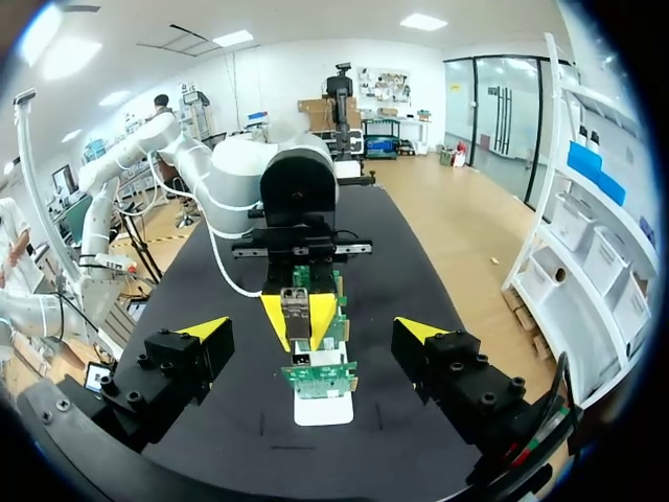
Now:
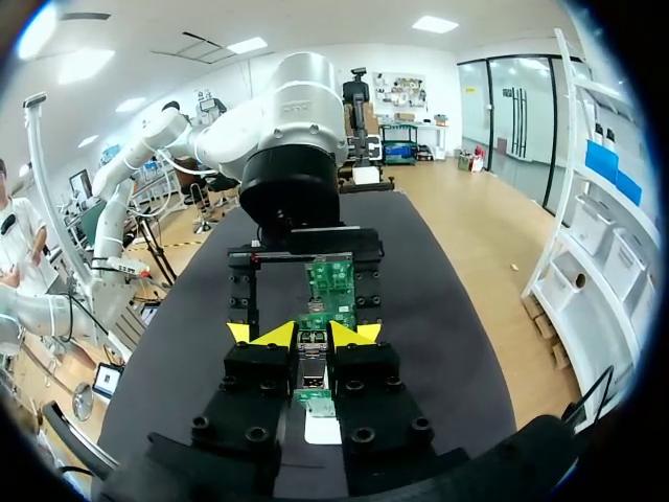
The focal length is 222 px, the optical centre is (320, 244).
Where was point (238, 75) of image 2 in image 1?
[223, 68]
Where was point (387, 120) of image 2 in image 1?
[370, 115]
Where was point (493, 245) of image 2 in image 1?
[473, 239]
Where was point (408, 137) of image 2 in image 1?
[390, 132]
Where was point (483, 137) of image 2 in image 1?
[466, 133]
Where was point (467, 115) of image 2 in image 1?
[451, 112]
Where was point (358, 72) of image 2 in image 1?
[342, 67]
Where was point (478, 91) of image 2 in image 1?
[463, 88]
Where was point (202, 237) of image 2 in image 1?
[185, 232]
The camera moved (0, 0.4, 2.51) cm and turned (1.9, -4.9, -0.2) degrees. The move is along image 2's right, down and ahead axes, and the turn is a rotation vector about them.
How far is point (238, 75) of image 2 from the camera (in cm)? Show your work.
Match in image 1: (223, 68)
Lens distortion: too large to triangulate
Estimated depth ≈ 287.3 cm
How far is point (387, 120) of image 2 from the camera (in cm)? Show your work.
Match in image 1: (370, 115)
Lens distortion: too large to triangulate
Estimated depth ≈ 344.1 cm
